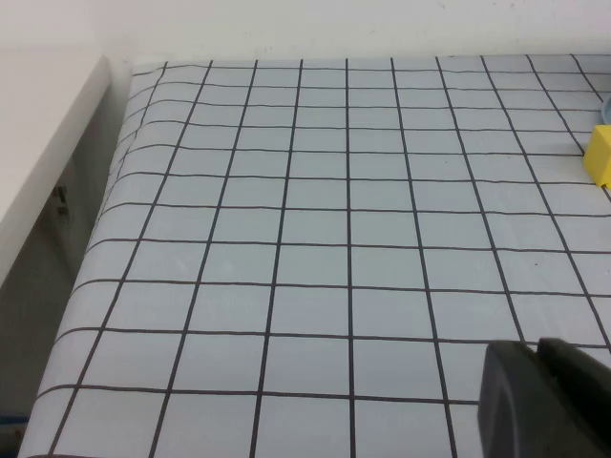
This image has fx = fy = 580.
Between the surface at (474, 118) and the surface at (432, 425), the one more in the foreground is the surface at (432, 425).
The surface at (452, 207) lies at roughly 17.0 in from the camera.
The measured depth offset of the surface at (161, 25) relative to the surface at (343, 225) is 7.5 in.
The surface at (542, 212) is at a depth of 16.6 in.
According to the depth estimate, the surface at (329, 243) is 16.0 in from the camera.
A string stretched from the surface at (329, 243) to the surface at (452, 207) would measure 3.9 in.
